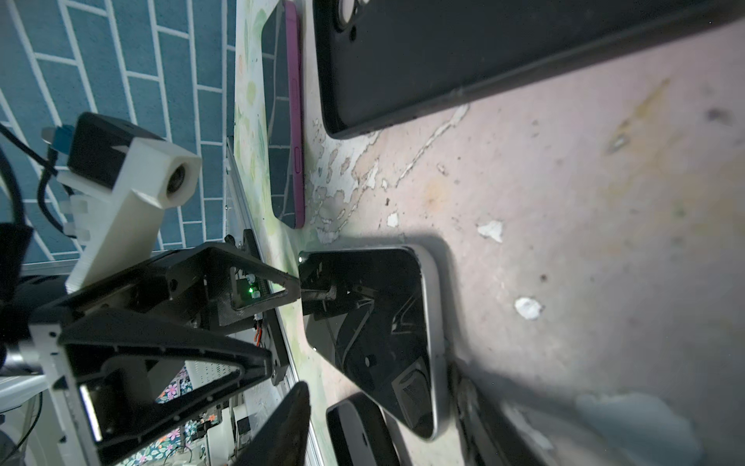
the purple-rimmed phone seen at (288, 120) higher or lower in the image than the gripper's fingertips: higher
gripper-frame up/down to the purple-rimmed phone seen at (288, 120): 0.08 meters up
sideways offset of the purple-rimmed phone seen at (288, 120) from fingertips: 0.06 meters left
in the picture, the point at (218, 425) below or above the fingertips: below
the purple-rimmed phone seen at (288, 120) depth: 0.19 meters
